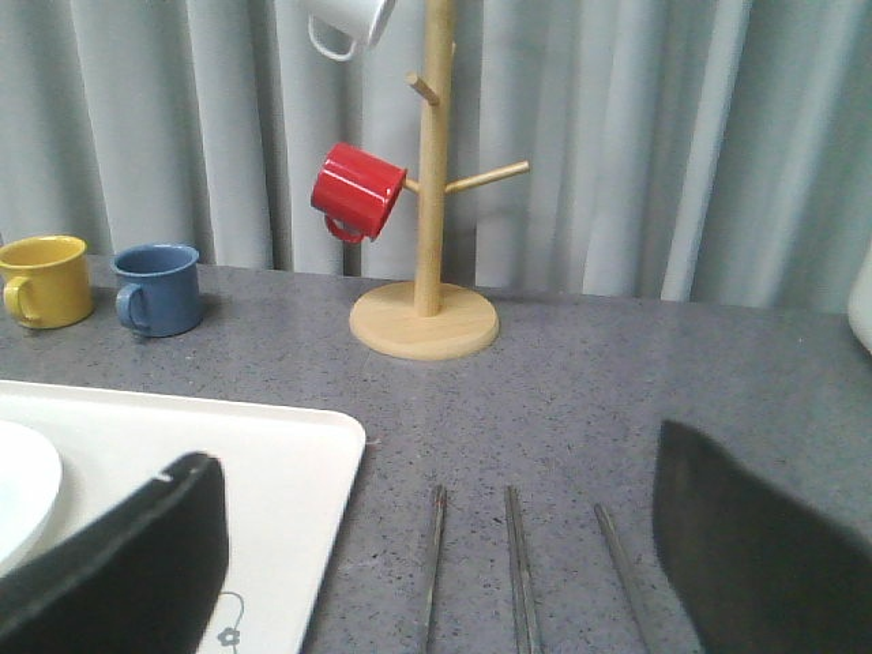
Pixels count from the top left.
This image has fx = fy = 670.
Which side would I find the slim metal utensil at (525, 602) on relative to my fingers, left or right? right
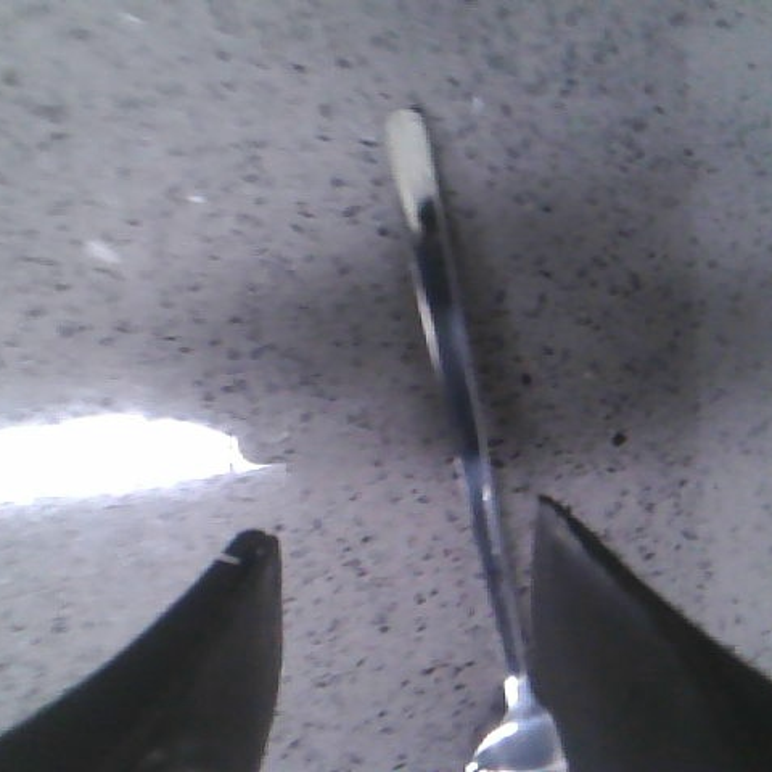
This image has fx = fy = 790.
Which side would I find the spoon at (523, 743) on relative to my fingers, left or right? right
